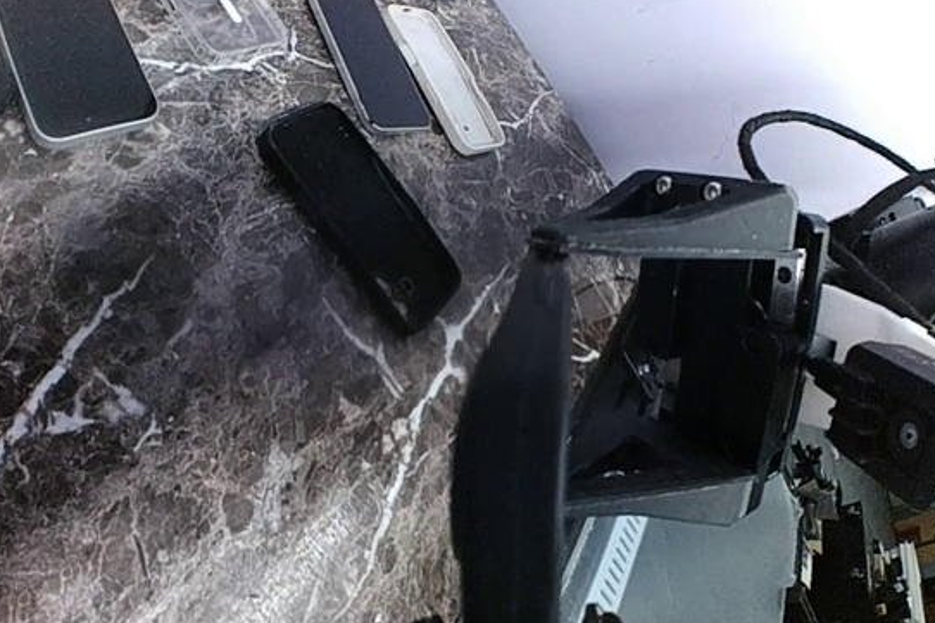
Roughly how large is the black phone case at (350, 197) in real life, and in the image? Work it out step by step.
True size ≈ 15.4 cm
Edge pixels: (284, 112), (439, 312)
Size in the image = √((439 − 284)² + (312 − 112)²) = 253 px
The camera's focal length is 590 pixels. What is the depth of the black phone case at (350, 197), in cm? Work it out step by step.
Depth = focal length × true size ÷ size in the image = 590 × 15.4 ÷ 253 = 35.9 cm
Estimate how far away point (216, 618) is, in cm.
20.3
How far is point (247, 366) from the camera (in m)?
0.259
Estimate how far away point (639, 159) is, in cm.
75.0
